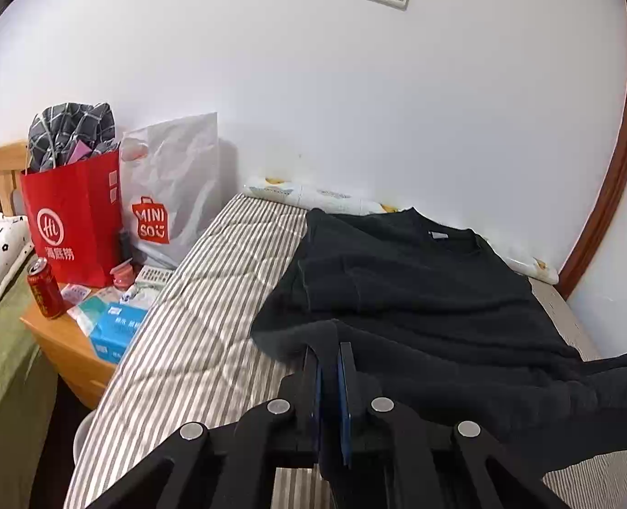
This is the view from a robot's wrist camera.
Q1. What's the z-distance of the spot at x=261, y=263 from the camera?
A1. 38.9 centimetres

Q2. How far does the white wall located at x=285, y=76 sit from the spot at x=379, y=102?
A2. 19.2 centimetres

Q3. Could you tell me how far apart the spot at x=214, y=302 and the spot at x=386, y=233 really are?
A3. 33.0 centimetres

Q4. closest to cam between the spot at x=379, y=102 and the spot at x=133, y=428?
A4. The spot at x=133, y=428

